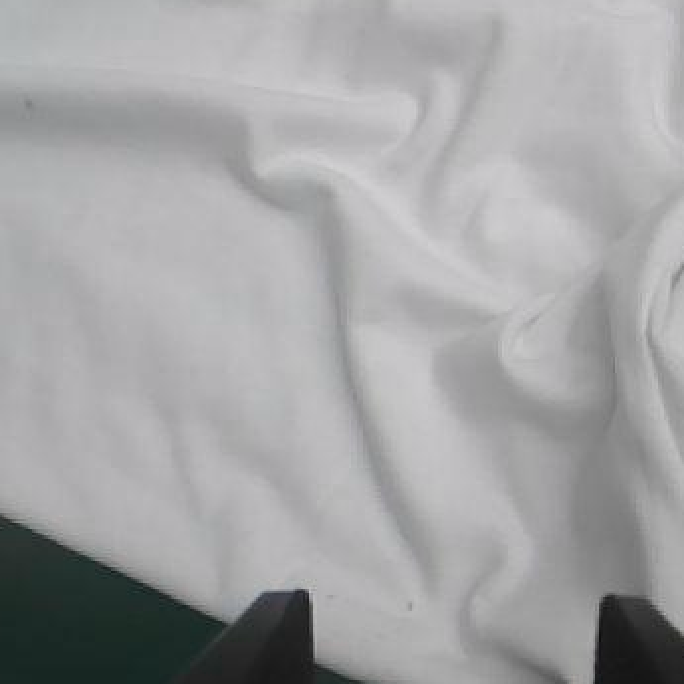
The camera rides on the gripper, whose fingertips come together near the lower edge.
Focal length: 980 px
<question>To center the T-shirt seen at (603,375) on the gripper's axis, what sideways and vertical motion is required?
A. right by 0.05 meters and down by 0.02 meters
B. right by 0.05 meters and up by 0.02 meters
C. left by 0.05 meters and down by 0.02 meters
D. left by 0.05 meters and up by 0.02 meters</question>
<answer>A</answer>
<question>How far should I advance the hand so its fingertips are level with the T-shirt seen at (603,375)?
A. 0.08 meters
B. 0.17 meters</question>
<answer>B</answer>
